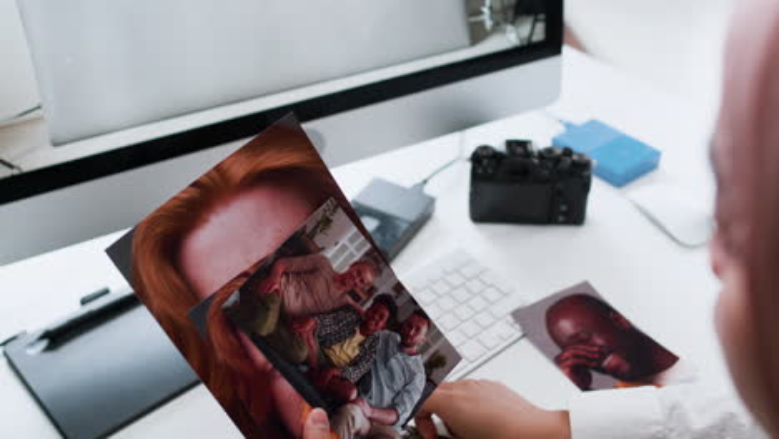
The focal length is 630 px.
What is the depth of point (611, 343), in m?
0.564
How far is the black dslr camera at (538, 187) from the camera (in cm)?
68.9
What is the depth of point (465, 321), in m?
0.610
